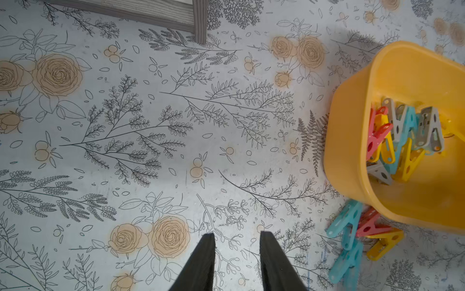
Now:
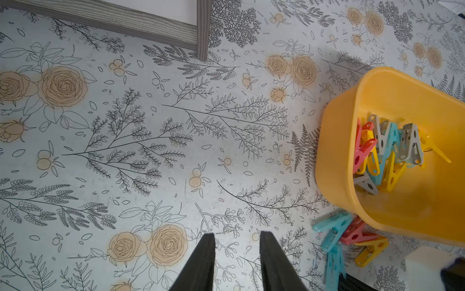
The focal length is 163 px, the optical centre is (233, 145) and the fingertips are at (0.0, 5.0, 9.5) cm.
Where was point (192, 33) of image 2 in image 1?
[188, 13]
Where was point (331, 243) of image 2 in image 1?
[341, 235]
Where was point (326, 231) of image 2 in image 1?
[335, 223]
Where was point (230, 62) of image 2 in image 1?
[230, 45]
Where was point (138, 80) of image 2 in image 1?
[134, 67]
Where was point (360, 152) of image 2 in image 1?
[374, 138]
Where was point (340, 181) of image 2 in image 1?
[351, 170]
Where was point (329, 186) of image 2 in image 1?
[339, 175]
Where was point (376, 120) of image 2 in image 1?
[391, 104]
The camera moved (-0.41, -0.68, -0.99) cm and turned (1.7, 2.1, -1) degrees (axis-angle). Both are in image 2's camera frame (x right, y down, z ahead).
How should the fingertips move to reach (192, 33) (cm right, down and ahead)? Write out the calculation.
Same point in image 1: (188, 13)
Lens distortion: small
Corrected for the turn = (188, 13) rotated by (-1.7, -2.1, 1) degrees = (185, 19)
Parallax in y = 19 - 33 = -14 px
Pixels from centre = 19 - 145 = -126 px
Depth = (focal length * move down - pixels from centre * move ahead) / parallax = (163 * (-0.68) - (-126) * (-0.99)) / (-14) = (-110.84 - 124.74) / (-14) = -235.58 / (-14) = 16.8 cm
Right of the camera ~ -4.3 cm
Down from the camera ~ -10.8 cm
From the fingertips = (right, down, depth) - fingertips = (-4.3, -10.8, 16.8) - (0.0, 5.0, 9.5) = (-4.3, -15.8, 7.3) cm
Is that point where the fingertips would close? no
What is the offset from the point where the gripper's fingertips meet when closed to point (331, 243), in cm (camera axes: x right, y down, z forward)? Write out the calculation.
Same point in image 1: (341, 235)
Lens distortion: small
Corrected for the turn = (341, 235) rotated by (-1.7, -2.1, 1) degrees = (333, 241)
Parallax in x = 333 - 331 = 2 px, too small to triangulate
Depth by eye ~ 20.5 cm
Right of the camera ~ 12.3 cm
Down from the camera ~ 11.5 cm
From the fingertips = (right, down, depth) - fingertips = (12.3, 11.5, 20.5) - (0.0, 5.0, 9.5) = (12.3, 6.5, 11.0) cm
Is that point where the fingertips would close? no
